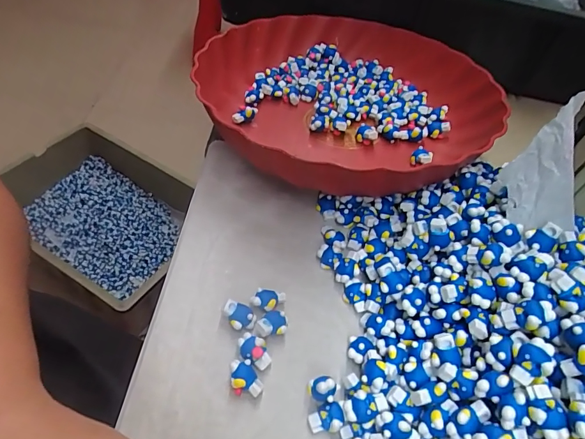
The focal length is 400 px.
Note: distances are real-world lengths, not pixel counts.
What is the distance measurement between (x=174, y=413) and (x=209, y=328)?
5.0cm

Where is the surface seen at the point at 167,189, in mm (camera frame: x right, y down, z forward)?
(-354, -86, 1140)

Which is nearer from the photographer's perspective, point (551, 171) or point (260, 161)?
point (551, 171)

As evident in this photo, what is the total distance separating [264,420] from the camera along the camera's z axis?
21.5 centimetres

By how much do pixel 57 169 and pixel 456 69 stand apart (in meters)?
1.173

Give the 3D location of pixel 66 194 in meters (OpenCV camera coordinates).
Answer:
(-0.636, -0.071, 1.130)

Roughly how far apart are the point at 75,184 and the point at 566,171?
3.993ft

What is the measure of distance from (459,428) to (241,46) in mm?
359

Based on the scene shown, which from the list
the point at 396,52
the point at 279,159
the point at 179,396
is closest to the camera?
the point at 179,396

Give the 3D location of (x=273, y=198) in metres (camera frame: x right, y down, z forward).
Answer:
(-0.015, -0.017, 0.316)

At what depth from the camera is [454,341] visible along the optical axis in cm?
21.4

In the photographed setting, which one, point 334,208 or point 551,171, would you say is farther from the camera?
point 334,208

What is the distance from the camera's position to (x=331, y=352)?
0.243 meters

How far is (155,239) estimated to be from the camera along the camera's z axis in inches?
43.66

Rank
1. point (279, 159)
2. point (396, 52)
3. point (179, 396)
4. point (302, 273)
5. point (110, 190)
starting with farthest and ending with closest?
point (110, 190) > point (396, 52) > point (302, 273) > point (279, 159) > point (179, 396)

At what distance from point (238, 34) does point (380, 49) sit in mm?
139

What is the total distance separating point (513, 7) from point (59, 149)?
3.869 ft

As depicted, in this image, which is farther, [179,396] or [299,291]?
[299,291]

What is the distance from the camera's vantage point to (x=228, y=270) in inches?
10.73

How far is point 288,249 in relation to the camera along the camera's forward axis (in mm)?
290

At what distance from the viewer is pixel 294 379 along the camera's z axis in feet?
0.757

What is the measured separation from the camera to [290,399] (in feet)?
0.733

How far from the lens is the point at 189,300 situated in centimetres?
25.3
